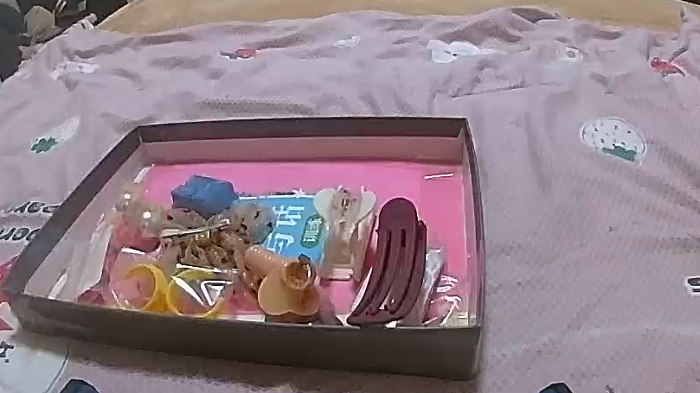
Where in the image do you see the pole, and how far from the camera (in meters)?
no pole visible
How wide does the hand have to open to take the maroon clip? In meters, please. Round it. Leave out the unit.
0.04
